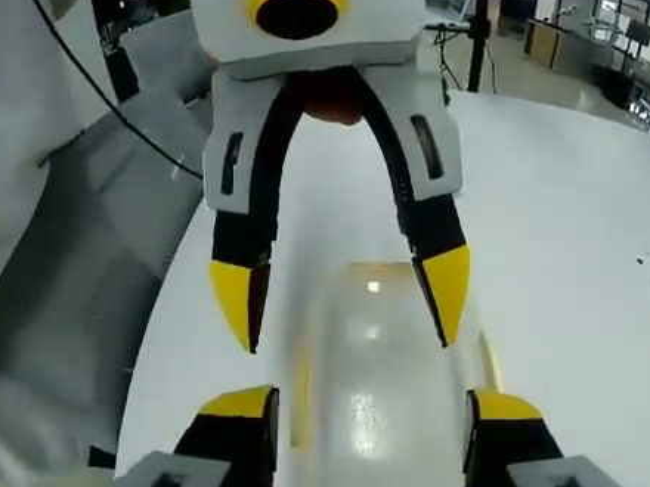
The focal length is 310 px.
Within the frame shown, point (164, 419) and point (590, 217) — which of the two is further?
point (590, 217)

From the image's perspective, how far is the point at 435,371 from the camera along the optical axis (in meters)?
0.225

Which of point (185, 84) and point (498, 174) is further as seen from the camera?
point (185, 84)

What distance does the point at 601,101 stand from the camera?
2429mm

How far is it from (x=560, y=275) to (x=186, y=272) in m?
0.409

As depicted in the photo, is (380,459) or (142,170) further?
(142,170)

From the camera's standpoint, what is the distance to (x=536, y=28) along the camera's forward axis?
9.779 feet

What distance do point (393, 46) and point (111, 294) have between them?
1.172 ft

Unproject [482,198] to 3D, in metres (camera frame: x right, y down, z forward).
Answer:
(0.197, -0.057, 0.354)

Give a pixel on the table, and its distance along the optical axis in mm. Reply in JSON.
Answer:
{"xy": [601, 291], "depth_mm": 239}

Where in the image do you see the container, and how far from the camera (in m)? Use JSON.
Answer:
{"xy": [371, 416], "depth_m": 0.208}

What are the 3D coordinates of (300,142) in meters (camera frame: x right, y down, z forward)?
(-0.041, -0.160, 0.477)

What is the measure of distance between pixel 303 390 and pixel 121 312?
230 millimetres

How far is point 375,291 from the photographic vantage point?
28.3cm

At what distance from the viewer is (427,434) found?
0.630 feet

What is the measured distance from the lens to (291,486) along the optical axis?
177mm

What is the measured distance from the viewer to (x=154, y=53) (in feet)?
3.415

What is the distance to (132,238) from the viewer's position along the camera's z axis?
330 mm

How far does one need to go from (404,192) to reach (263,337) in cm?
19.7
